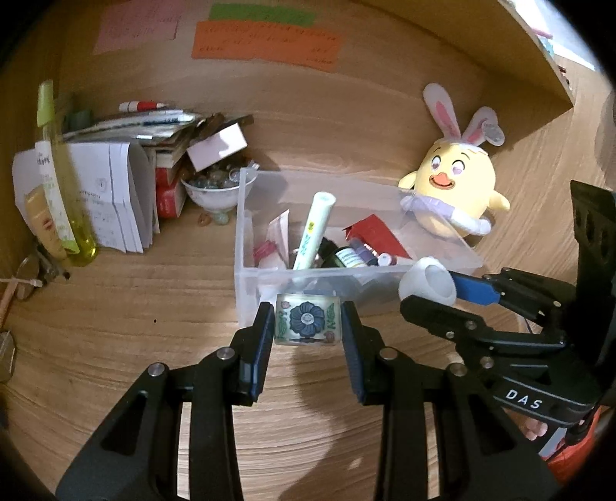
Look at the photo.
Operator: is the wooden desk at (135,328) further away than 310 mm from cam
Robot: no
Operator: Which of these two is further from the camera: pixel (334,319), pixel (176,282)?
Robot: Probably pixel (176,282).
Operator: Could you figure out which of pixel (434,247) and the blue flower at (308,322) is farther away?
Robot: The more distant is pixel (434,247).
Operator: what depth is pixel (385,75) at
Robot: That's 291 mm.
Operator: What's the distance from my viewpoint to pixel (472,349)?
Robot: The depth is 88 mm.
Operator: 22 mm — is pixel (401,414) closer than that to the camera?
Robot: no
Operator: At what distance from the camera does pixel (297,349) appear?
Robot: I'd estimate 192 mm.
